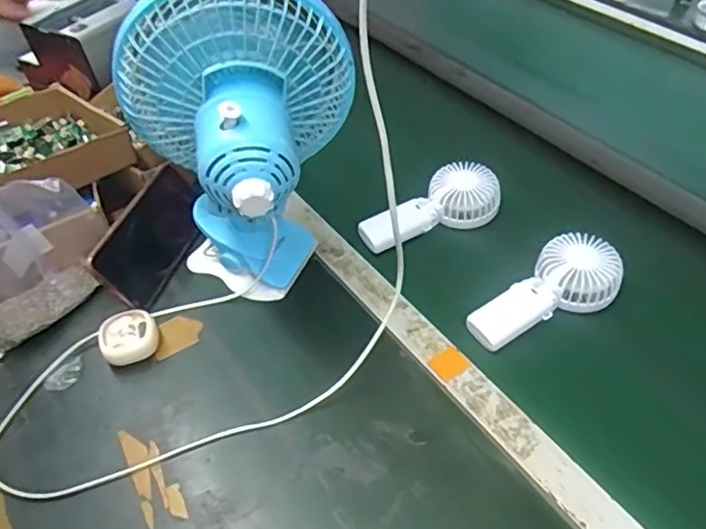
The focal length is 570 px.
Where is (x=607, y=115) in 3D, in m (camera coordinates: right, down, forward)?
(0.495, -0.290, 1.106)

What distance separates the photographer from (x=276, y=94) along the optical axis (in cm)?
52.0

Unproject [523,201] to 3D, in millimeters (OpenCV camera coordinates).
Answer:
(276, -101, 918)

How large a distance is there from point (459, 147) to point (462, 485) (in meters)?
0.680

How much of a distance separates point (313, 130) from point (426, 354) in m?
0.250

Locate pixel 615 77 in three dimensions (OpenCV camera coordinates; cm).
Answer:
(49.9, -35.4, 107.9)

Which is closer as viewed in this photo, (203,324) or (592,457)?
(203,324)

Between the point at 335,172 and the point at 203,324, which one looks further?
the point at 335,172

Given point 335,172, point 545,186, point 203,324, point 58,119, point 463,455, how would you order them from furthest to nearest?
point 335,172 > point 545,186 > point 58,119 > point 203,324 > point 463,455

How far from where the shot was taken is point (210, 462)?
1.658 feet

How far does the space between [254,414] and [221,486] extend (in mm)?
68

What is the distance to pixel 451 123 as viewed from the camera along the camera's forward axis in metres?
1.015

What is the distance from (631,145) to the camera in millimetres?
1091

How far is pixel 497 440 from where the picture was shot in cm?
50.0

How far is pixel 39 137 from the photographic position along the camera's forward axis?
70.4 cm

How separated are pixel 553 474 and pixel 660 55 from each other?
859mm

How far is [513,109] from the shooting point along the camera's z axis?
0.967 metres

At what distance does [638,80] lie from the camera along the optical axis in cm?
105.6

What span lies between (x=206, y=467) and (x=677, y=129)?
38.93 inches

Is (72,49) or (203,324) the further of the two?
(72,49)

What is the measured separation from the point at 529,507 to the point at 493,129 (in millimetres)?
711

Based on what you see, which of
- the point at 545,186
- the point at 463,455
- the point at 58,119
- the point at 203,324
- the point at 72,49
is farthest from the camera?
the point at 545,186

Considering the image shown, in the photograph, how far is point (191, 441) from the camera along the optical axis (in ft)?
1.699
